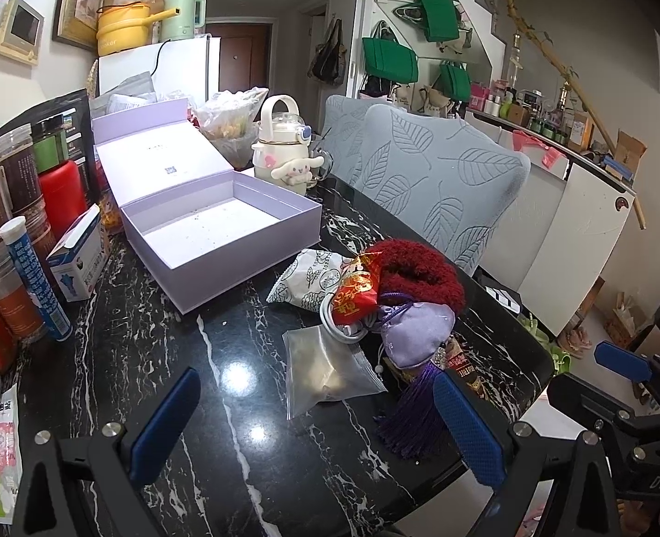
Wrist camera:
Depth-wise, which is further back, the spot at pixel [424, 94] or the spot at pixel [302, 289]?
spot at pixel [424, 94]
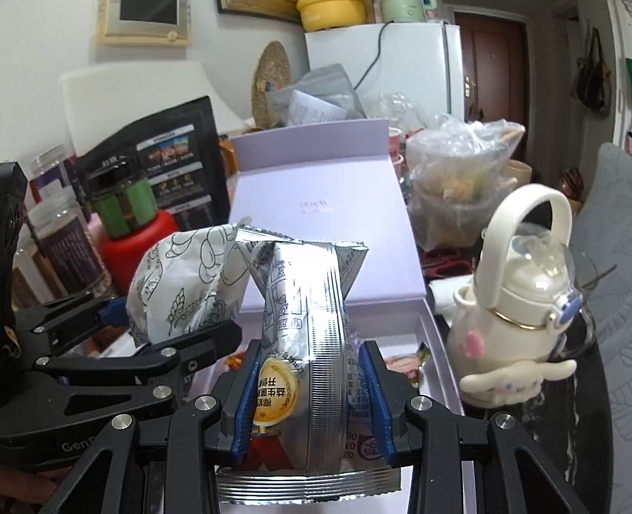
Depth-wise, which is further back, the spot at pixel [229, 240] or the spot at pixel [162, 441]?
spot at pixel [229, 240]
